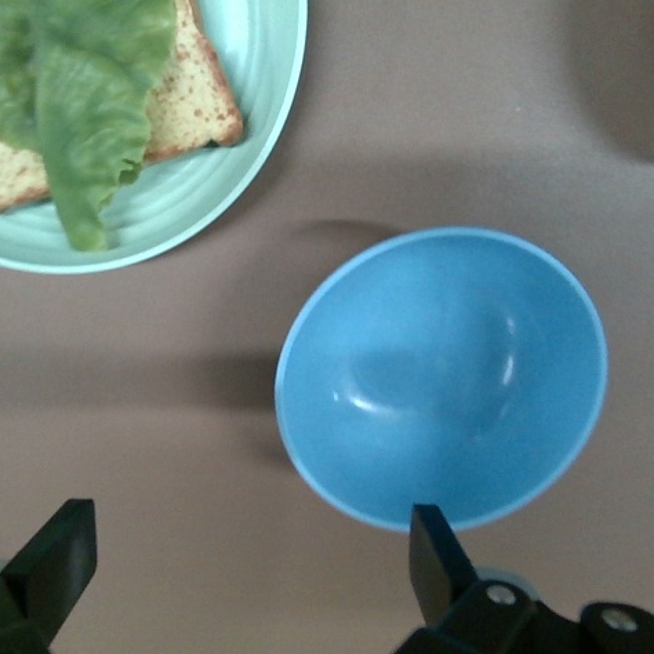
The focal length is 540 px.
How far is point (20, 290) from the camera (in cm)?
25.3
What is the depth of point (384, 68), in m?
0.228
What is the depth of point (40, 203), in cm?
23.3
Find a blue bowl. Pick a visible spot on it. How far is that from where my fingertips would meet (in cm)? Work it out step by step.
Where the fingertips would meet: at (253, 532), depth ≈ 16.4 cm
Blue bowl: at (443, 366), depth ≈ 26.6 cm
Forward = object depth - fingertip depth = 26.6 - 16.4 = 10.2 cm
Right of the fingertips ≈ 8.8 cm
Down from the fingertips ≈ -4.4 cm
Total distance = sqrt(forward^2 + right^2 + down^2) = sqrt(10.2^2 + 8.8^2 + (-4.4)^2) = 14.2 cm
